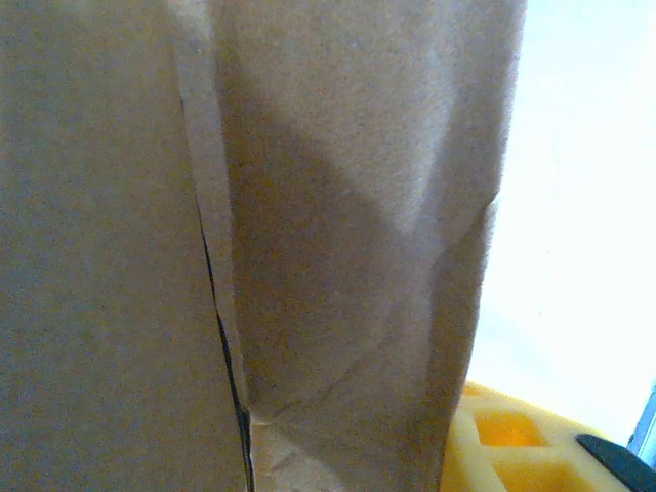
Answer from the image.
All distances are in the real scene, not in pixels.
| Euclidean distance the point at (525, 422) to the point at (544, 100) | 0.173 m |
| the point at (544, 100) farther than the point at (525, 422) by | 0.126 m |
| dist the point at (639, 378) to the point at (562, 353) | 0.039 m |
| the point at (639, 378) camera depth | 0.207 m |
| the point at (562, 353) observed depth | 0.213 m |
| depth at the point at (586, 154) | 0.188 m |
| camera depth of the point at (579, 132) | 0.186 m |
